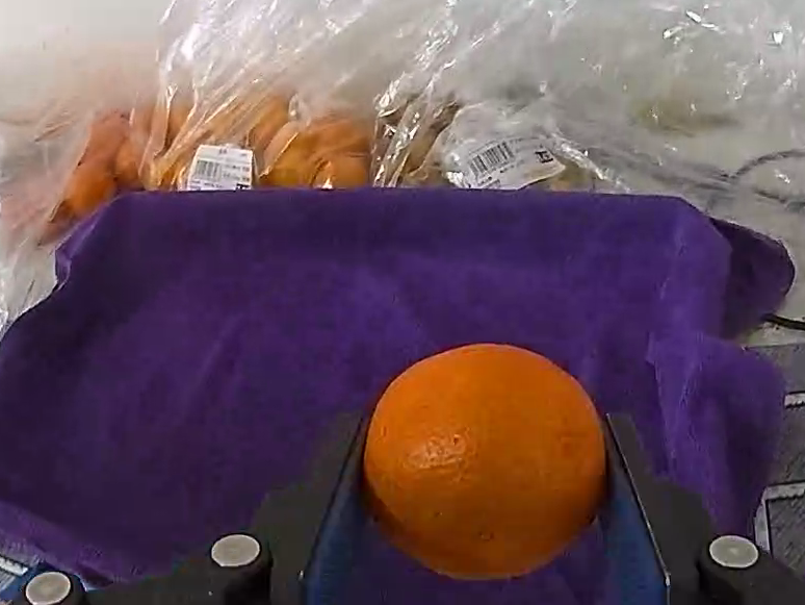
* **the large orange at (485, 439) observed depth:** 9.5 centimetres.
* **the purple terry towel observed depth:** 29.1 centimetres.
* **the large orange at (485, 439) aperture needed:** 3.9 centimetres.
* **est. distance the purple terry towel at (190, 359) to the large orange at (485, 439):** 24.5 centimetres.
